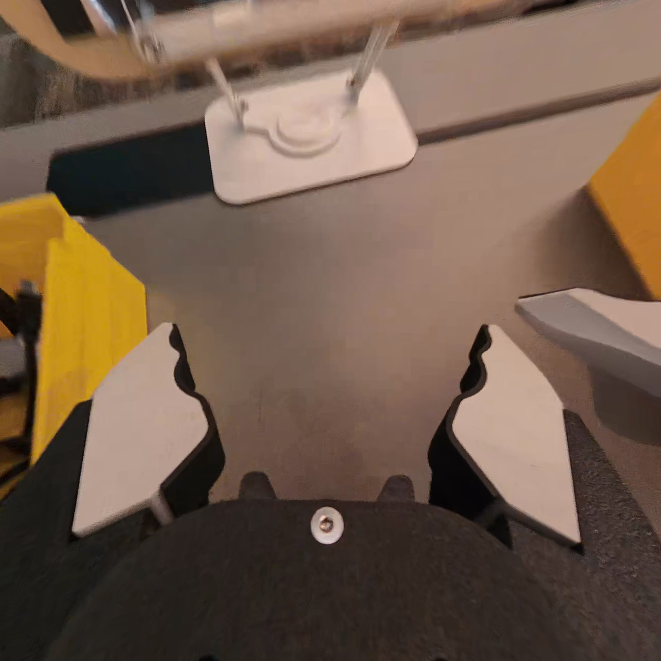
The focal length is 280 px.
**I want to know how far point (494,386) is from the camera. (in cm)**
Around 8.5 centimetres.

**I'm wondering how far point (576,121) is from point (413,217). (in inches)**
They're about 8.9 inches apart.

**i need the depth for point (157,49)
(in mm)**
163 millimetres or so.

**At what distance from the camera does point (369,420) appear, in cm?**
Maybe 22.3 centimetres.

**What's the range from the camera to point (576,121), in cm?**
The depth is 31.0 centimetres.

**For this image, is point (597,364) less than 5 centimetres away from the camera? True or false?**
false

